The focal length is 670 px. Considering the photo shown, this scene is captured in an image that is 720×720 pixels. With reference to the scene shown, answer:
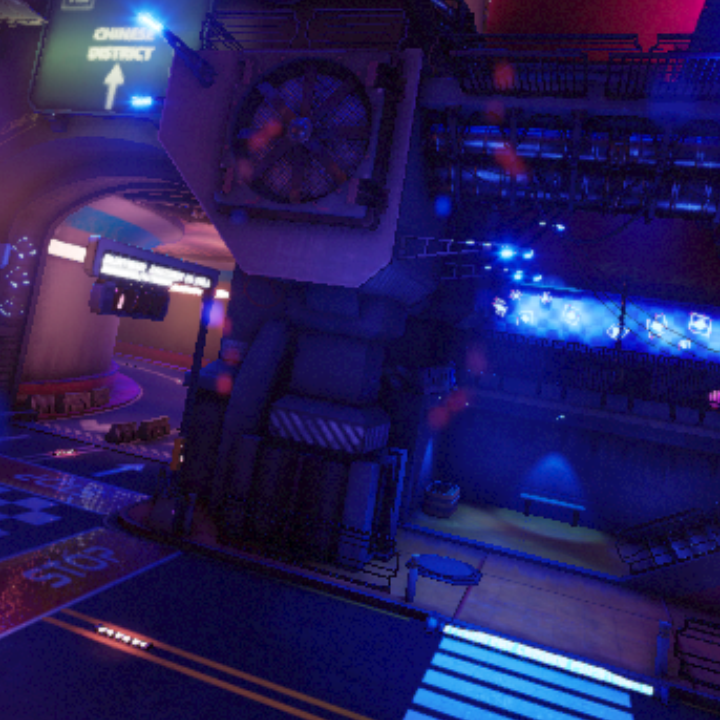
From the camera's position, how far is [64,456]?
2597 centimetres

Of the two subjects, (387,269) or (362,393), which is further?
(362,393)

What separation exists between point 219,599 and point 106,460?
1251 centimetres

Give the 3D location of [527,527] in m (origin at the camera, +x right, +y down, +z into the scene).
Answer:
(6.11, 5.85, 26.09)

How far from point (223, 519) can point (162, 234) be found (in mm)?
26015

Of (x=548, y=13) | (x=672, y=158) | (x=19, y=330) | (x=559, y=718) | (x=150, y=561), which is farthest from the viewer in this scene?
(x=548, y=13)

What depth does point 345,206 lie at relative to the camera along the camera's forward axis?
15409 millimetres

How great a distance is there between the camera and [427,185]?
18.5 m

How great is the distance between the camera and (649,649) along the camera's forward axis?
1694 cm

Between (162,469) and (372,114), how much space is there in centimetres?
1270

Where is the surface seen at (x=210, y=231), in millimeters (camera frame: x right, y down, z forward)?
(-11019, -9704, 48371)

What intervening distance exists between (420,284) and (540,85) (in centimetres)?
686

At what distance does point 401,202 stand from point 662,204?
669 centimetres

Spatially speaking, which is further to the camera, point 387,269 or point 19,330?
point 19,330

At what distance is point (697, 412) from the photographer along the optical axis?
26.6 m

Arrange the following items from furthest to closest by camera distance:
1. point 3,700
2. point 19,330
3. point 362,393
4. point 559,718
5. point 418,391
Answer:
1. point 19,330
2. point 418,391
3. point 362,393
4. point 559,718
5. point 3,700

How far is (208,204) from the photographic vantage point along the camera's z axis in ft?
57.7

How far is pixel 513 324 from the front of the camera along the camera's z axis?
34835 millimetres

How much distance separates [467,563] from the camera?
20617 mm

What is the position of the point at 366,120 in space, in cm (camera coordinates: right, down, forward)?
(15, -596, 1580)

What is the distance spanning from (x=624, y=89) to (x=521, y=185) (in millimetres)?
3695

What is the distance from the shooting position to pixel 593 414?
27638 mm
